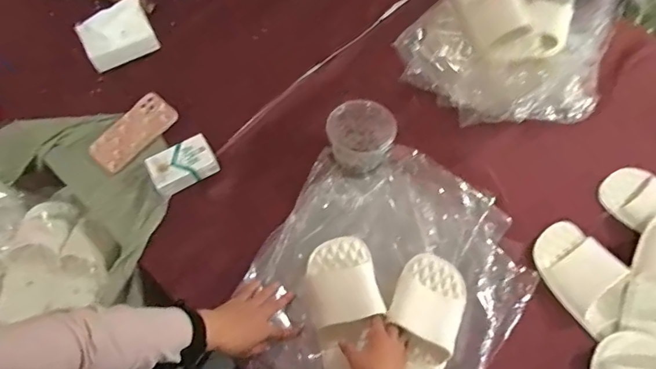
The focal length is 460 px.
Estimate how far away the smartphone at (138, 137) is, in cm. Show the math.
Edges: (98, 164), (166, 102)
Actual span parallel to the image plane ≈ 17.4 cm
Apparent span = √((166 − 98)² + (164 − 102)²) = 92 px
Distance = focal length × actual span / apparent span = 460 × 17.4 / 92 = 87.0 cm
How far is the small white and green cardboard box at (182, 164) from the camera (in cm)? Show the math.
Edges: (152, 180), (212, 150)
Actual span parallel to the image plane ≈ 12.2 cm
Apparent span = √((212 − 152)² + (180 − 150)²) = 67 px
Distance = focal length × actual span / apparent span = 460 × 12.2 / 67 = 83.8 cm
